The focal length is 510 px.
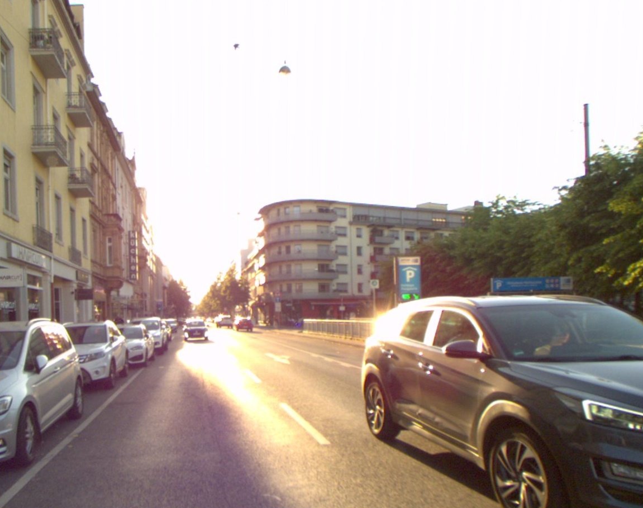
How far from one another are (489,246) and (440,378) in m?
34.6

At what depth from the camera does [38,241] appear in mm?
18642

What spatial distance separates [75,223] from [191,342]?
1059 centimetres

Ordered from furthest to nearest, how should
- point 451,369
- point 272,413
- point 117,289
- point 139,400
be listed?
point 117,289 > point 139,400 > point 272,413 > point 451,369

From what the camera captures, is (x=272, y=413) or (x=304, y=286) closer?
(x=272, y=413)

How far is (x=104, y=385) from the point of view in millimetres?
10172

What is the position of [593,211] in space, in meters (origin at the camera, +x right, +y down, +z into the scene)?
(11.18, -1.59, 26.20)

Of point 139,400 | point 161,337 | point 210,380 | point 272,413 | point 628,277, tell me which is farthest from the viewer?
point 628,277

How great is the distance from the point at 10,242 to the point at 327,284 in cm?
6395

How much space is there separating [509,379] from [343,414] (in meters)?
4.37

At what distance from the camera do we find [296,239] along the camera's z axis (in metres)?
75.2

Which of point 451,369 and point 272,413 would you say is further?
point 272,413

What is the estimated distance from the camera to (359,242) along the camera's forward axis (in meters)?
82.3

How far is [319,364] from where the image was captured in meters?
17.1

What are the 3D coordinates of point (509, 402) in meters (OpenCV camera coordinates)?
(1.30, 1.10, 4.04)

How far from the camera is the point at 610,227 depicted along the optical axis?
24.4 m

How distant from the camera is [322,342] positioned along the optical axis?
3113 centimetres

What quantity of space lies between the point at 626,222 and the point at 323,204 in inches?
2244

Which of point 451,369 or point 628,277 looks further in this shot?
point 628,277

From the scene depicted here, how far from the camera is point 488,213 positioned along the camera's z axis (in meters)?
59.5

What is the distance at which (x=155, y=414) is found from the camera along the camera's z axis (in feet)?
27.4

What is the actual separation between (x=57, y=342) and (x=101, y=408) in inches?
95.8

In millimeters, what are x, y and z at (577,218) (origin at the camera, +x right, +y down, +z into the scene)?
(10967, -1325, 27087)
